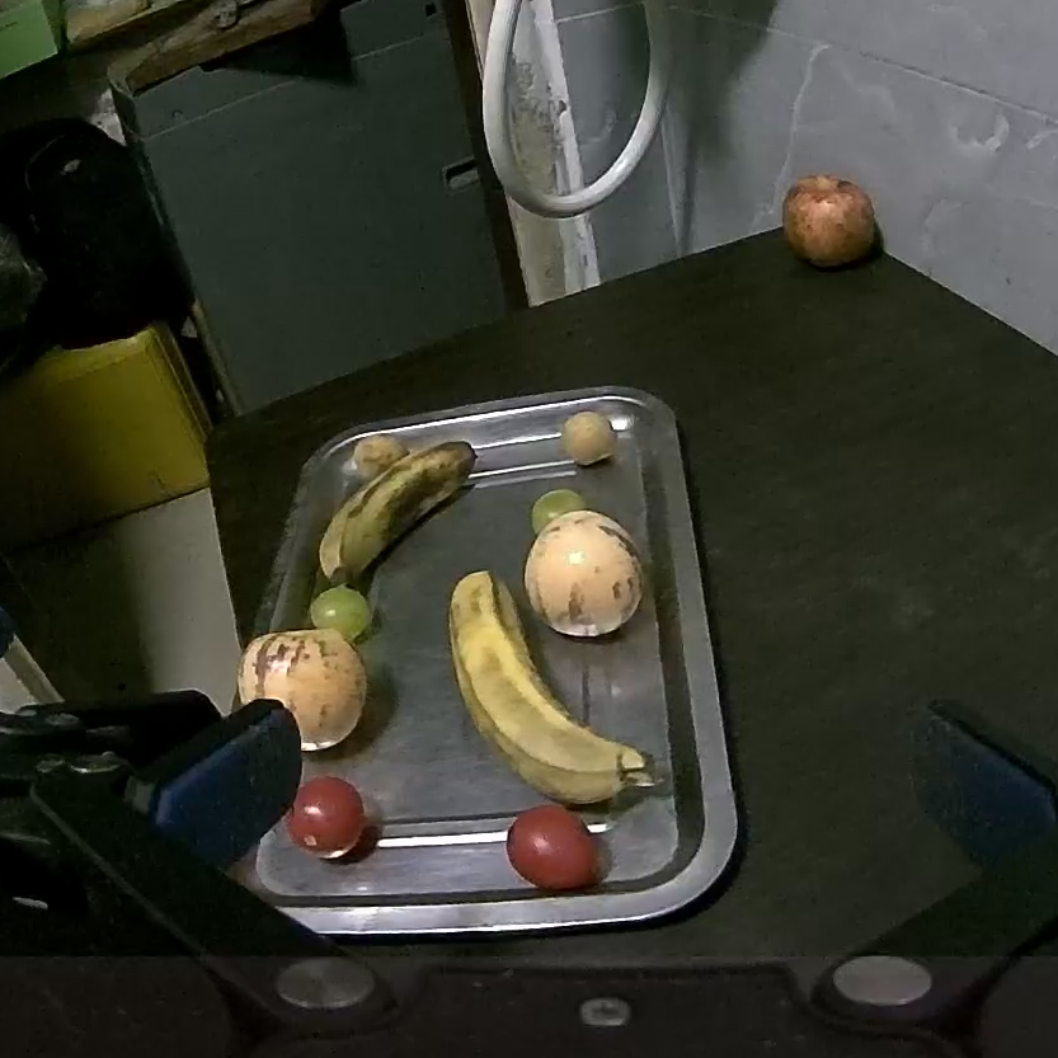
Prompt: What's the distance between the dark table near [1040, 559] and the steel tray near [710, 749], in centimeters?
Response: 18.9

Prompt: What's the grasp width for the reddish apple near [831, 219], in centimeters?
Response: 6.6

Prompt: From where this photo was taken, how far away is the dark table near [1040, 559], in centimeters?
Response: 41.4

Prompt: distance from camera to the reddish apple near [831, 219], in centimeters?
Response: 61.8

